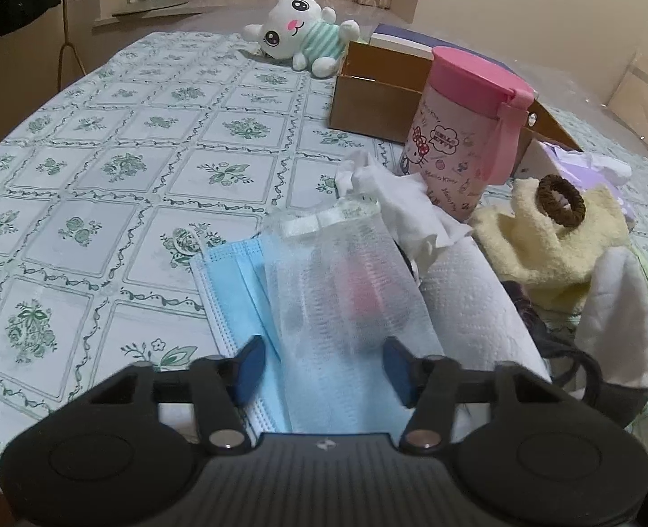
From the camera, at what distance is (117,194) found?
0.237m

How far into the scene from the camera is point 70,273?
183mm

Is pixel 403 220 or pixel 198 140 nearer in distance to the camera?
pixel 403 220

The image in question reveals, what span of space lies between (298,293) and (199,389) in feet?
0.315

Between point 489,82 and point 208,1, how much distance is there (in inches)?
65.92

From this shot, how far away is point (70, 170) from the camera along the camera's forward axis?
0.249 meters

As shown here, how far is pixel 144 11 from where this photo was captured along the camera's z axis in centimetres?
100.2

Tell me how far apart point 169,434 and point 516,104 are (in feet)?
0.849

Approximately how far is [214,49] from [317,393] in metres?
0.623

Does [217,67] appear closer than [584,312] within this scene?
No

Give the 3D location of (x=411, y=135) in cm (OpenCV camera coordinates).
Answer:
(7.6, -11.2, 26.9)

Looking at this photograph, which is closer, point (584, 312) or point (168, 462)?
point (168, 462)

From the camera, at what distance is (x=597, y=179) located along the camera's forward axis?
0.264 m

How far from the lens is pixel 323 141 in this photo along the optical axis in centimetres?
33.0

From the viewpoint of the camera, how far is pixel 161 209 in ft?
0.766

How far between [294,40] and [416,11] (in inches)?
40.68

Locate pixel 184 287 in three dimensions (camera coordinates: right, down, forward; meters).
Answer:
(-0.087, 0.015, 0.196)

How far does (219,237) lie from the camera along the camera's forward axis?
8.87 inches

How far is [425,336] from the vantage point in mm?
172

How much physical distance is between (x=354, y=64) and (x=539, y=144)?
31.5cm

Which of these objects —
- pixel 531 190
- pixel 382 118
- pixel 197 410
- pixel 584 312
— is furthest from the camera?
pixel 382 118

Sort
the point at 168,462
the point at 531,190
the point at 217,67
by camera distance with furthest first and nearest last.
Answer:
the point at 217,67 > the point at 531,190 > the point at 168,462

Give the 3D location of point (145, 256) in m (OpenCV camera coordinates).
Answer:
(-0.121, -0.004, 0.204)
